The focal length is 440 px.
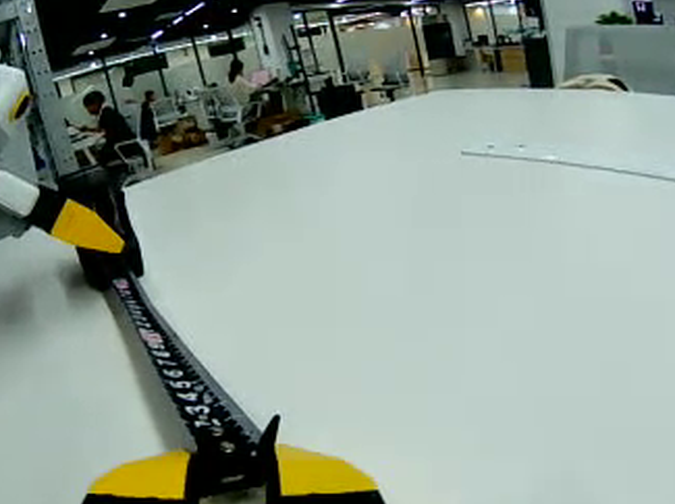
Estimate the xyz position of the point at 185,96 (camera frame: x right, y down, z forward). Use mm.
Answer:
(-1873, -2012, 5130)

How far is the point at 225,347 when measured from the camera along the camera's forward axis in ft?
0.661

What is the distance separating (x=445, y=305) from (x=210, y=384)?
11.5 centimetres

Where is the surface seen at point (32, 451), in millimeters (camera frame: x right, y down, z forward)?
(-123, 87, 138)

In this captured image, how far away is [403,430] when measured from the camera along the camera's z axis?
14.0 centimetres

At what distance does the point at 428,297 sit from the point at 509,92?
84.8 cm

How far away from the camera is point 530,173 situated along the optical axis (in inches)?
14.32

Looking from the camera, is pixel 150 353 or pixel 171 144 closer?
pixel 150 353

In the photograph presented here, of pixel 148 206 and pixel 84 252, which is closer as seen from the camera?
pixel 84 252

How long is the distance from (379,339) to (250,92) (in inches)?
214.05

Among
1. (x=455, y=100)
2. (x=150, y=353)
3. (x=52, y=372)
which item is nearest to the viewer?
(x=150, y=353)

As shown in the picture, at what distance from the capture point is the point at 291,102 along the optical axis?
17.095 ft

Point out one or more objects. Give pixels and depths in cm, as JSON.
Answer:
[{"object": "case", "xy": [102, 268], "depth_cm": 27.3}, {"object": "white power strip", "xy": [599, 162], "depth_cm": 35.4}, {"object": "blade", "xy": [177, 361], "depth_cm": 16.4}]

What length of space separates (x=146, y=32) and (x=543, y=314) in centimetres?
605.3

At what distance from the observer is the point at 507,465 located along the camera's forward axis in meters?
0.118

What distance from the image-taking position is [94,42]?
15.035 feet

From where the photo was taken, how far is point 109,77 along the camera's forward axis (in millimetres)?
4697

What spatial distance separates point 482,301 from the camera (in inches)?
7.98
